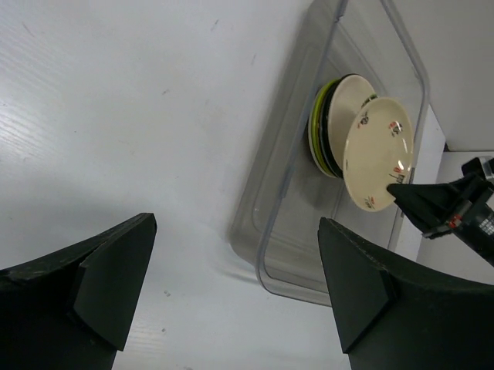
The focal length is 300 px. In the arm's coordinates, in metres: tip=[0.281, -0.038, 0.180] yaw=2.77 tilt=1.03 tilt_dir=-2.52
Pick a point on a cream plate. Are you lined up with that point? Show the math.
Cream plate: at (378, 159)
Where the gripper would land if lowered straight down: (113, 193)
Offset right in the image ≈ 0.351 m
Offset up in the image ≈ 0.035 m
Image right, in the arm's axes = (cos(yaw), sin(yaw)) = (cos(2.77), sin(2.77)) = (-0.932, 0.363)
Image up, in the arm's axes = (-sin(yaw), cos(yaw)) = (-0.363, -0.932)
Move = offset right * image right + offset up * image up = 0.351 * (-0.932, 0.363) + 0.035 * (-0.363, -0.932) = (-0.340, 0.095) m
New position = tip + move = (0.281, -0.038) + (-0.340, 0.095) = (-0.059, 0.057) m
Length of the move = sqrt((-0.340)^2 + 0.095^2) = 0.353 m
Lined up (within 0.02 m)? 0.353 >= 0.02, so no
